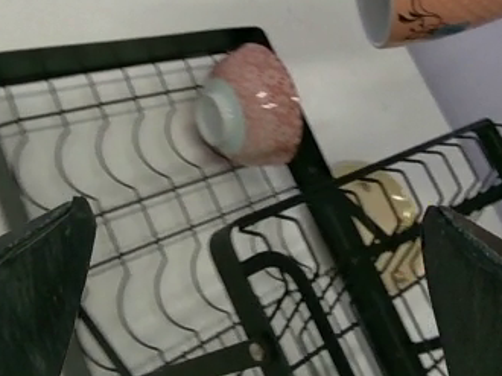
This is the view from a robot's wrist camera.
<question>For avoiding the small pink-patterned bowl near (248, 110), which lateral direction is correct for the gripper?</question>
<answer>right</answer>
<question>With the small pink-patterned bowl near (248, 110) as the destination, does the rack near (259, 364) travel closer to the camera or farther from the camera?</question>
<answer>farther</answer>
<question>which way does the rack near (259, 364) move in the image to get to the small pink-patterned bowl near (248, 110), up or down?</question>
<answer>up</answer>
